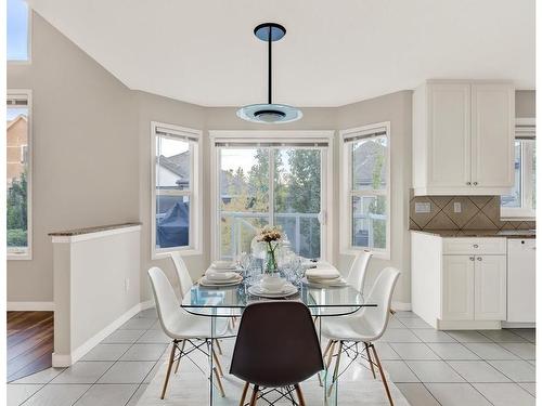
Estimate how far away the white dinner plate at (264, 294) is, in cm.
191.4
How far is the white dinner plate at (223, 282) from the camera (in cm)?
220.5
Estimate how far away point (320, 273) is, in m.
2.318
